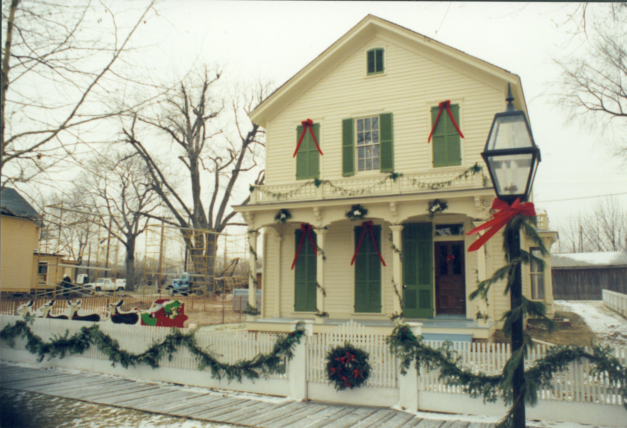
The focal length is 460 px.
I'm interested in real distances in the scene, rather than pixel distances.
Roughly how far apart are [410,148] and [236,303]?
12.3 m

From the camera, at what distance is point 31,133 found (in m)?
4.94

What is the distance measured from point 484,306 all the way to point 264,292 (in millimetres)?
7098

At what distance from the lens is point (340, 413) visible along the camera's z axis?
7117 mm

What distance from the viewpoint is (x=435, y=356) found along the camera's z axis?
23.4 feet

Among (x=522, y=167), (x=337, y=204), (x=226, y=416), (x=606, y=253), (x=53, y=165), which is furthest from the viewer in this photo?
(x=606, y=253)

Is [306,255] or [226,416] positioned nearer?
[226,416]

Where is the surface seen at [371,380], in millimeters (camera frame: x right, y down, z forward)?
(961, 2743, 7590)

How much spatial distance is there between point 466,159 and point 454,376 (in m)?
8.17

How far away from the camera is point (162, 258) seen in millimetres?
29234

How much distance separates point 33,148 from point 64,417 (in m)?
4.31

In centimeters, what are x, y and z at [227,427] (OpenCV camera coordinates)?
(-123, 302, 652)

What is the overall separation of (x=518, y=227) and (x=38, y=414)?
7.38 m

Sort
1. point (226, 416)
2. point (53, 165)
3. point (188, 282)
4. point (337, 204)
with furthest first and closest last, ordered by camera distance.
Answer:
point (188, 282)
point (337, 204)
point (226, 416)
point (53, 165)

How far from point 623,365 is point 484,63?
9640 millimetres

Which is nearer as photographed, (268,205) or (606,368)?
(606,368)

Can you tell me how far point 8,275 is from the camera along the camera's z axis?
2736cm

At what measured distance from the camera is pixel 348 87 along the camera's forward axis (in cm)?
1551

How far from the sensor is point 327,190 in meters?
14.4

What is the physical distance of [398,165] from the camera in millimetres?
14438

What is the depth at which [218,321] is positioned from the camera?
63.0 ft

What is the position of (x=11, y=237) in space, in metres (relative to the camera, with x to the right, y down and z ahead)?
(-18.54, 1.45, 28.19)

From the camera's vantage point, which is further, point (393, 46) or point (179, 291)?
point (179, 291)
